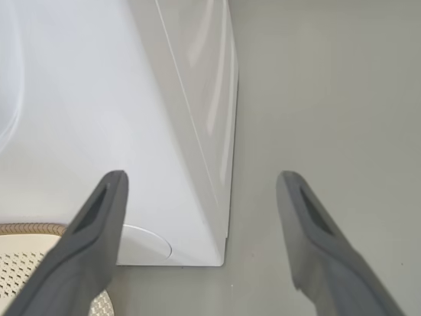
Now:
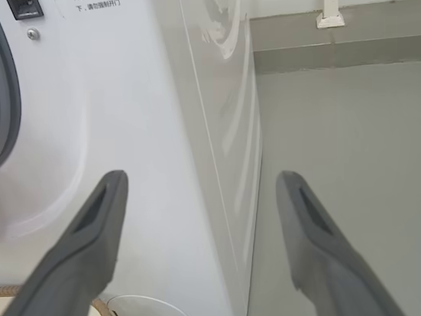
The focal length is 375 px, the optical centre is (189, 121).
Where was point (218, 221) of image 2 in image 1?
[188, 137]
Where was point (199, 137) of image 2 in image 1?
[157, 37]
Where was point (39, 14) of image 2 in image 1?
out of view
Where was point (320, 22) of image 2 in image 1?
out of view
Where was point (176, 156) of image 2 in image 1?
[131, 59]
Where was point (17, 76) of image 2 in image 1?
out of view
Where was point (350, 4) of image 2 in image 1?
out of view
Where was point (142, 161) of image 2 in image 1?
[92, 70]
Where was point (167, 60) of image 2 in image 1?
out of view
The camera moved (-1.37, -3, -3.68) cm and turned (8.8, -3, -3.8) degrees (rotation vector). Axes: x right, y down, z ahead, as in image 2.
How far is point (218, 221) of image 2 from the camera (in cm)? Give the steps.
Match in image 1: (188, 137)
Lens distortion: small
With the camera's turn undone = (188, 137) rotated by (-8.8, 3, 3.8) degrees = (205, 196)
Disparity in y = 196 - 221 = -25 px
Pixels from centre = 196 - 121 = 75 px
Depth = (focal length · move down - pixels from centre · move ahead) / disparity = (375 · (-3) - 75 · (-3.68)) / (-25) = (-1125 - (-276)) / (-25) = -849 / (-25) = 34.0 cm
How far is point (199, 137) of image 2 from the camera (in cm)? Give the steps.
Match in image 1: (157, 37)
Lens distortion: small
With the camera's turn undone = (157, 37) rotated by (-8.8, 3, 3.8) degrees = (181, 95)
Disparity in y = 95 - 137 = -42 px
Pixels from centre = 95 - 121 = -26 px
Depth = (focal length · move down - pixels from centre · move ahead) / disparity = (375 · (-3) - (-26) · (-3.68)) / (-42) = (-1125 - 95.68) / (-42) = -1220.68 / (-42) = 29.1 cm
